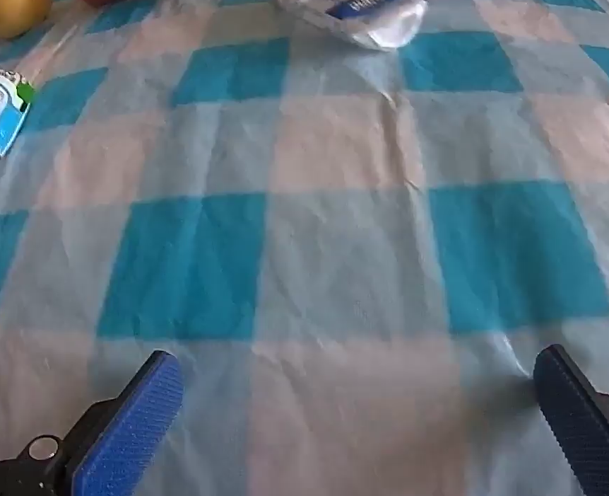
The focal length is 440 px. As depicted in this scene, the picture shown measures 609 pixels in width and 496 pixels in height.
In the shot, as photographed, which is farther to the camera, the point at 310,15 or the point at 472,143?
the point at 310,15

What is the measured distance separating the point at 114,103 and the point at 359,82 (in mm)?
122

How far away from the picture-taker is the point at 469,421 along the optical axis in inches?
3.87

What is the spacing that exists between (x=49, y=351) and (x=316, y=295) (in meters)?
0.09

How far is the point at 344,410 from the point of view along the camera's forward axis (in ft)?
0.35

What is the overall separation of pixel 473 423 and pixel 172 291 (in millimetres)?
95

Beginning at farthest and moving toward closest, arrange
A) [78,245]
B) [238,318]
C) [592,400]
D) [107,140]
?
[107,140] > [78,245] > [238,318] > [592,400]

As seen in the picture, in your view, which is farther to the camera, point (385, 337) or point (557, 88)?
point (557, 88)

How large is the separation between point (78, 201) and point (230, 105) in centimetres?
7.7

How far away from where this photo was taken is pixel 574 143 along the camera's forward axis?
0.14m

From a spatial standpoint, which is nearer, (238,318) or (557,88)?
(238,318)

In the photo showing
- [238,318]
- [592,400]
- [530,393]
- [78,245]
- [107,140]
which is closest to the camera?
[592,400]

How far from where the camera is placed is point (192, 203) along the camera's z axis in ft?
0.50

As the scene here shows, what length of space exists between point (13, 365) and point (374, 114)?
166mm

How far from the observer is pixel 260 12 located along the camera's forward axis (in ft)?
0.76

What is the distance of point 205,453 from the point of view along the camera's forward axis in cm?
10.4

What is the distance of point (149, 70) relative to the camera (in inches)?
8.25

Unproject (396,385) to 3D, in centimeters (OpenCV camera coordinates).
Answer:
(2.3, 3.6, 10.7)

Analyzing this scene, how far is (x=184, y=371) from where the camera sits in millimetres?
117

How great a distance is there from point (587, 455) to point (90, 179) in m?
0.19

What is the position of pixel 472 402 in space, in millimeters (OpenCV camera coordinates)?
(42, 40, 101)

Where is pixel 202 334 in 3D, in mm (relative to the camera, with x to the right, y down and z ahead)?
(-30, 25, 123)

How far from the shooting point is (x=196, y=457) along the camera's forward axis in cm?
10.3
